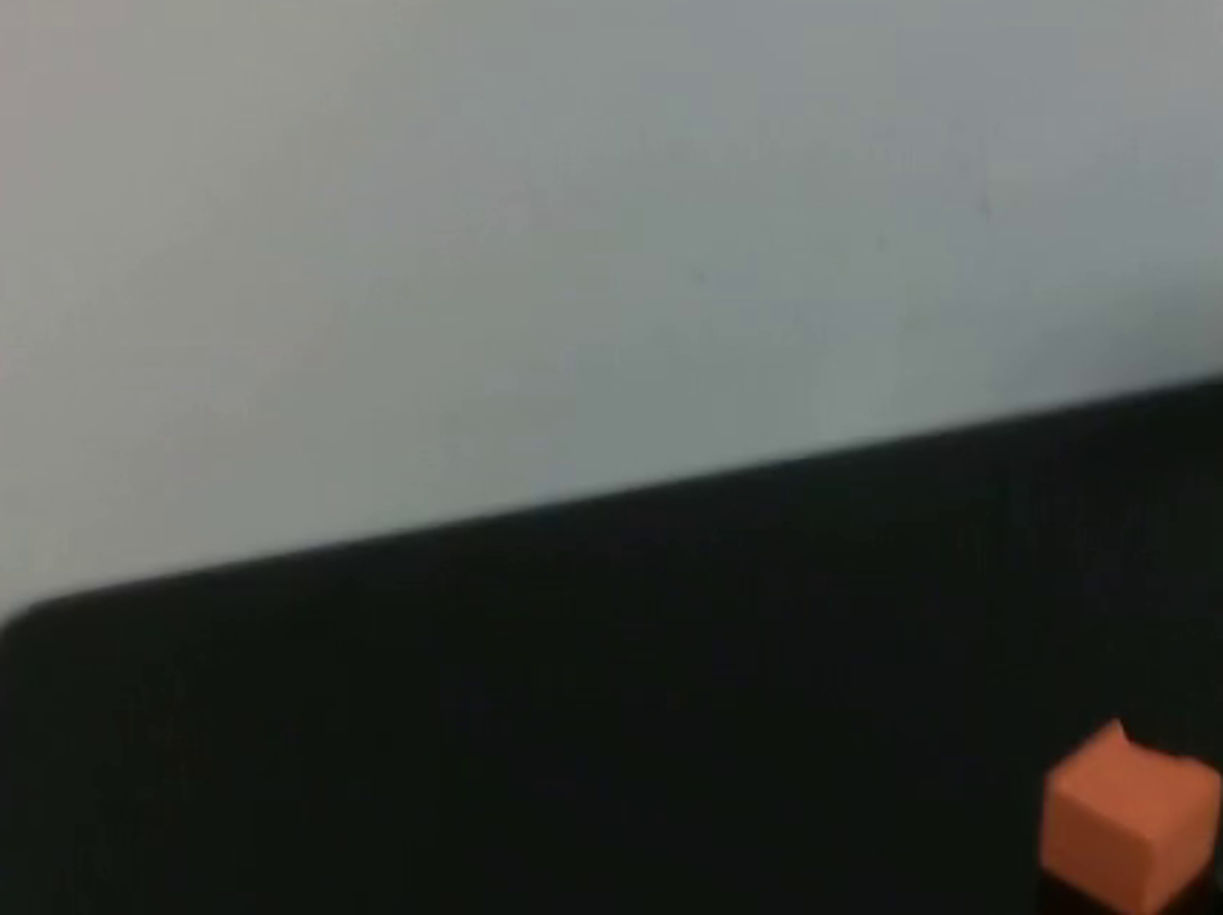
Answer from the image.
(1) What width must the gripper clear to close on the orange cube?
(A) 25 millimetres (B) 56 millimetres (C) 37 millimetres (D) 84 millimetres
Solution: (B)
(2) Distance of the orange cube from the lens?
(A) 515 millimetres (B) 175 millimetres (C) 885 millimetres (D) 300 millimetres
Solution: (A)
